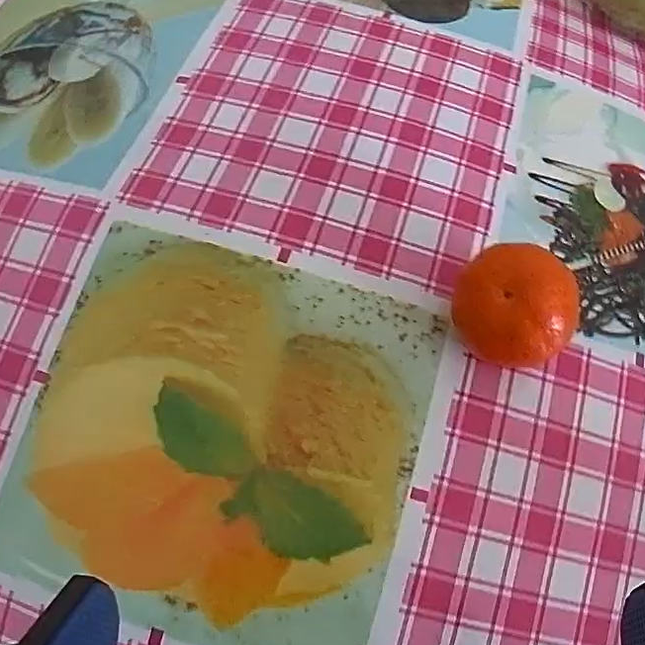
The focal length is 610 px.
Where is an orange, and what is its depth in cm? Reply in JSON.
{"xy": [515, 298], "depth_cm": 16.1}
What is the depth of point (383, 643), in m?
0.158
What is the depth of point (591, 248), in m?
0.205
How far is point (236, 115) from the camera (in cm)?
20.1
